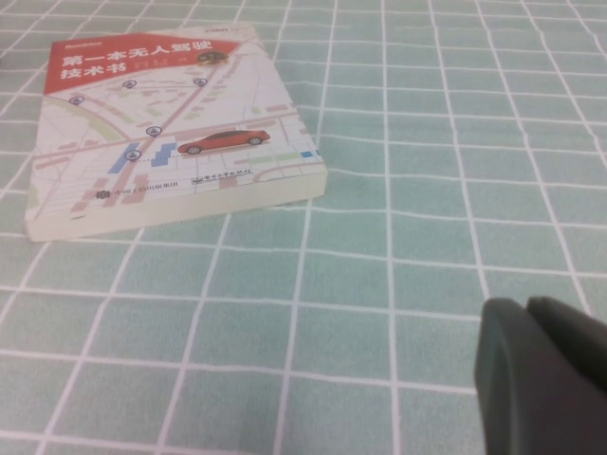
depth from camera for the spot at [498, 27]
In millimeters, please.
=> 548 millimeters.
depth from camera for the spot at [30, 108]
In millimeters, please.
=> 440 millimeters.
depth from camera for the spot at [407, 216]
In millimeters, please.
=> 340 millimeters.
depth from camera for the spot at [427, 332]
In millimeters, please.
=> 276 millimeters.
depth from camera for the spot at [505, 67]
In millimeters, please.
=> 486 millimeters.
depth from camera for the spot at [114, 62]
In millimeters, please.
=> 463 millimeters.
